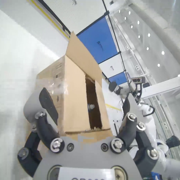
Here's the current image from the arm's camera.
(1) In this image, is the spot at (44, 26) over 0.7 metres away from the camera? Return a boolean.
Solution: true
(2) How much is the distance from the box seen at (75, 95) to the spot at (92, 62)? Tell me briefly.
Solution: Roughly 0.25 metres in a straight line.
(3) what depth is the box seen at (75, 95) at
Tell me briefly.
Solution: Roughly 0.24 metres from the viewpoint.
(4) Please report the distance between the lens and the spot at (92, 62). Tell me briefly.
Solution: Approximately 0.42 metres.
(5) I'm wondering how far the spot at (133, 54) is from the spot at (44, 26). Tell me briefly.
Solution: Roughly 8.97 metres in a straight line.
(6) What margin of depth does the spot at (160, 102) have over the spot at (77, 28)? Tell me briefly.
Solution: 5.13 metres, approximately.
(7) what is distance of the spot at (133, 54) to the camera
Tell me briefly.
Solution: Roughly 8.28 metres from the viewpoint.
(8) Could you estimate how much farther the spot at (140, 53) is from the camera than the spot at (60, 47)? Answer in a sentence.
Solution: The spot at (140, 53) is 6.53 metres farther back.
